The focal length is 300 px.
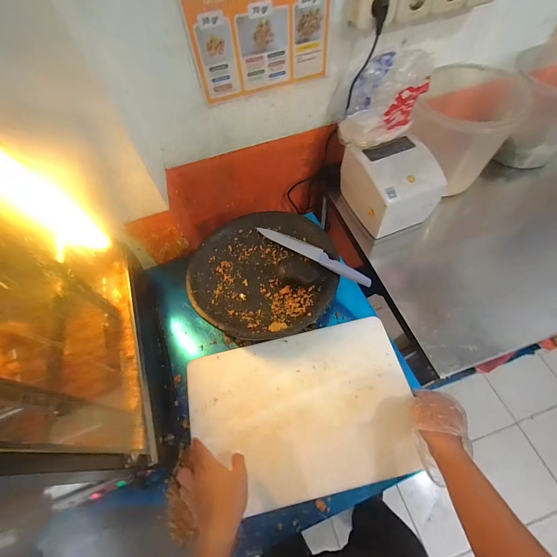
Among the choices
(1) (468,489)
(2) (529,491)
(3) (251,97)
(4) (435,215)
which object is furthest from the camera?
(2) (529,491)

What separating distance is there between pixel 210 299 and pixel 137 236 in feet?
0.811

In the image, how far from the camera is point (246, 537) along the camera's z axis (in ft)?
1.667

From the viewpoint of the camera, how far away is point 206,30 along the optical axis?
1.853ft

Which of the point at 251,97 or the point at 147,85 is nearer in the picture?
the point at 147,85

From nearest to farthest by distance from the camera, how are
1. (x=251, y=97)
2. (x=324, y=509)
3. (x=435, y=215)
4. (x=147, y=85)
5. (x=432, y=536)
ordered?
1. (x=324, y=509)
2. (x=147, y=85)
3. (x=251, y=97)
4. (x=435, y=215)
5. (x=432, y=536)

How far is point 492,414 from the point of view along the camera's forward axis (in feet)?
4.494

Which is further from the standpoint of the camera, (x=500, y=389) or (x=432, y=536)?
(x=500, y=389)

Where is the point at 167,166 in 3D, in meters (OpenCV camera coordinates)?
(-0.288, -0.290, 0.763)

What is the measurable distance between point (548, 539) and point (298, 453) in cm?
136.6

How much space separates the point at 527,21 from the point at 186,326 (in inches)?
45.75

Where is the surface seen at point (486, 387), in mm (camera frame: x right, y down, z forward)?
(985, 519, 1402)

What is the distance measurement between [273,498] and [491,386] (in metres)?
1.332

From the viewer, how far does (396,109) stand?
71.3 centimetres

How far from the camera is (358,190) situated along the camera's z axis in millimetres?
787

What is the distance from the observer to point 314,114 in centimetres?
78.4

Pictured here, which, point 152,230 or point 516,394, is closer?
point 152,230

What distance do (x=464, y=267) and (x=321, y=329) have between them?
0.986 m

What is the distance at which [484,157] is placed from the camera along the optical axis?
0.772m

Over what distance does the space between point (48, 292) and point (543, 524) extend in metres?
1.844

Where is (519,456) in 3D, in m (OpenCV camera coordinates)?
(1.050, 0.776, 1.290)

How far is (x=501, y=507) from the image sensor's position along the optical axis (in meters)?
0.380

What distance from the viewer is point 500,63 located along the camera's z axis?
0.833m
